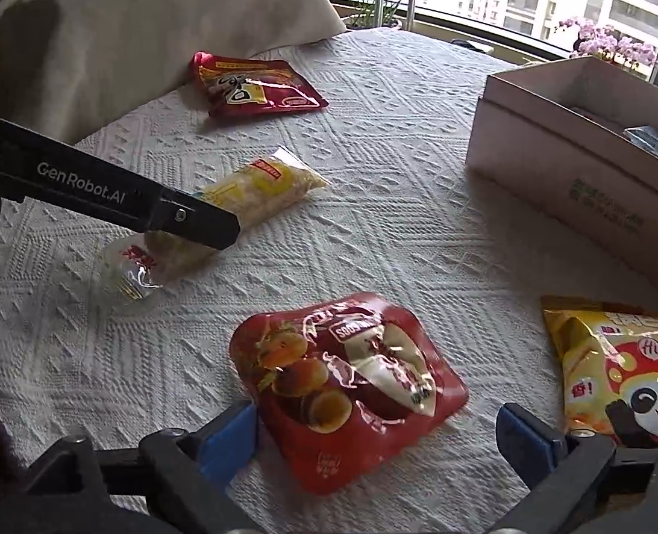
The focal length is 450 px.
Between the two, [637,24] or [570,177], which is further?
[637,24]

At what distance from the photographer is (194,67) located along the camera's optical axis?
369mm

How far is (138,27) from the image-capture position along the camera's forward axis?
311 mm

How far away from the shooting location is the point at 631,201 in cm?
20.1

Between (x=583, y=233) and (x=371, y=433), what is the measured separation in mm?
193

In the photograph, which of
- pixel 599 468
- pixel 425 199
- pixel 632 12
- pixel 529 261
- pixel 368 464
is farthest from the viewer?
pixel 632 12

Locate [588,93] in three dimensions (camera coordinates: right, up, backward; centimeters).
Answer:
(23.1, 16.6, -34.1)

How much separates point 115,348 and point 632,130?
1.186 feet

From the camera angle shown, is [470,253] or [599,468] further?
[470,253]

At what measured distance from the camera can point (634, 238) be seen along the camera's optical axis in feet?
0.68

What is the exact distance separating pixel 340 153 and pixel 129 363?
18.9 cm

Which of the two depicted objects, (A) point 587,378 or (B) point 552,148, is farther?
(B) point 552,148

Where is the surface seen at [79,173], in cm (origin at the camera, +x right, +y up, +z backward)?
(-7.8, 3.0, -12.3)

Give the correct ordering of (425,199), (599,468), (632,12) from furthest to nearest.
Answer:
(632,12) → (425,199) → (599,468)

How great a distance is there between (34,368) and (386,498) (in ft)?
0.52

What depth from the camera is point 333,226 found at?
0.24 m

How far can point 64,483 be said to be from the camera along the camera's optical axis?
7.1cm

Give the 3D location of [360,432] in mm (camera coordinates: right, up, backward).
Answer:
(8, -44, -115)

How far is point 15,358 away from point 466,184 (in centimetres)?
26.9

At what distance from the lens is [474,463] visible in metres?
0.14

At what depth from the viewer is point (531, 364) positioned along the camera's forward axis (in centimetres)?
17.2

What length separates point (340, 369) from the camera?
0.12 metres

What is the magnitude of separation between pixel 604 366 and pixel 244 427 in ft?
0.43
